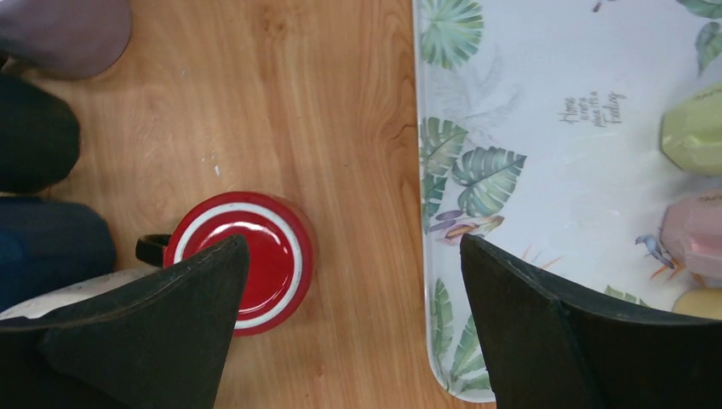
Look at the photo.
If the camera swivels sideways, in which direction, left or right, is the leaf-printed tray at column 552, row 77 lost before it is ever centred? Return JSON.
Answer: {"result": "left"}
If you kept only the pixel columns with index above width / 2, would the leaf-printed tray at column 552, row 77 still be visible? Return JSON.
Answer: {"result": "yes"}
